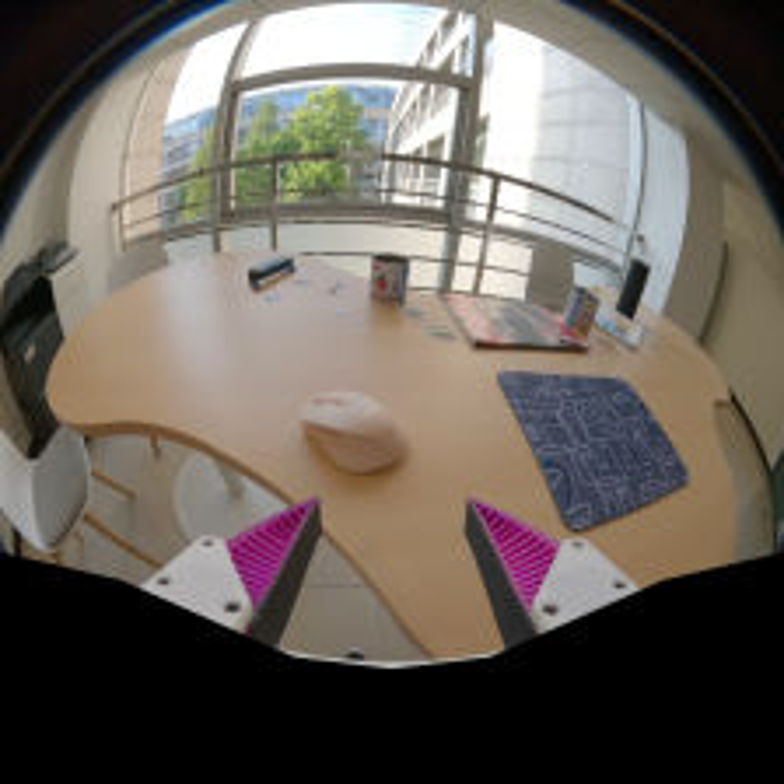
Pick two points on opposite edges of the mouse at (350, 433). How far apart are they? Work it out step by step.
Actual size ≈ 6.4 cm
Edges: (329, 455), (379, 406)
Apparent size = √((379 − 329)² + (455 − 406)²) = 70 px
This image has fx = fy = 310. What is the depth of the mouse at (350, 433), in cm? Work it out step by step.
Depth = focal length × actual size ÷ apparent size = 310 × 6.4 ÷ 70 = 28.3 cm
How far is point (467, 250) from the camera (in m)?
1.807
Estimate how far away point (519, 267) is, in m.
1.879
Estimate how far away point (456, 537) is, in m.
0.232
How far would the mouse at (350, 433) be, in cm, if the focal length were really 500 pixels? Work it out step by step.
Depth = focal length × actual size ÷ apparent size = 500 × 6.4 ÷ 70 = 45.7 cm
